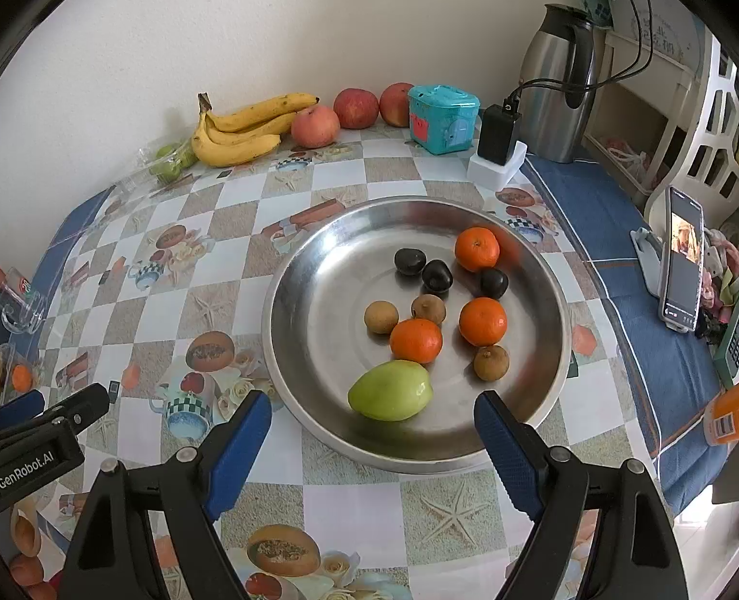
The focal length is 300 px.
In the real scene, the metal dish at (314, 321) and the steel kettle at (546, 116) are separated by 45.1 cm, point to point.
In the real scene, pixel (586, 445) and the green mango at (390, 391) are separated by 16.7 cm, point to point.
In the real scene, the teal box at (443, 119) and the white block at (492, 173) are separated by 9.6 cm, point to point.
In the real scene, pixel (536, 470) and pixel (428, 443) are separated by 12.6 cm, point to point.
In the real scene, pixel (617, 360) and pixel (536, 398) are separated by 11.9 cm, point to point.
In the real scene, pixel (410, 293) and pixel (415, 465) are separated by 14.3 cm, point to point.
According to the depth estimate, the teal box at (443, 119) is 31.9 cm from the camera.
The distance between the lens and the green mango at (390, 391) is 17.2 cm.
